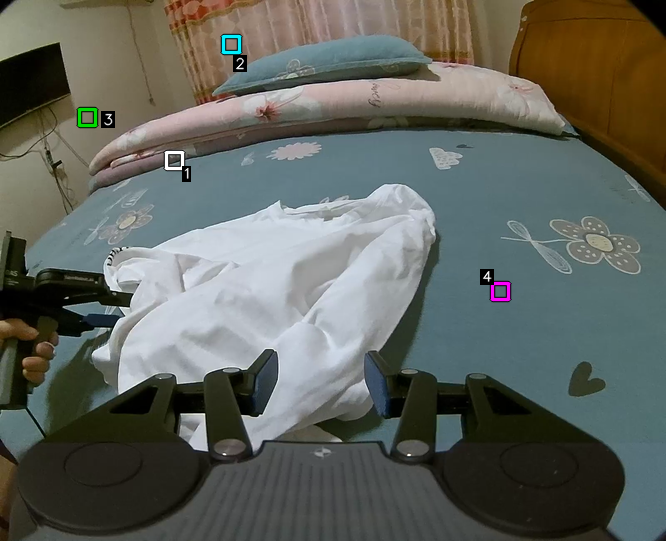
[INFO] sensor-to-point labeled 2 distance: 184.9 cm
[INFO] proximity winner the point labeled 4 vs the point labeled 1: The point labeled 4
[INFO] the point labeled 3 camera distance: 142.1 cm
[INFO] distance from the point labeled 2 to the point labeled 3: 125.6 cm
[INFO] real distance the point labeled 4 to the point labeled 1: 114.4 cm
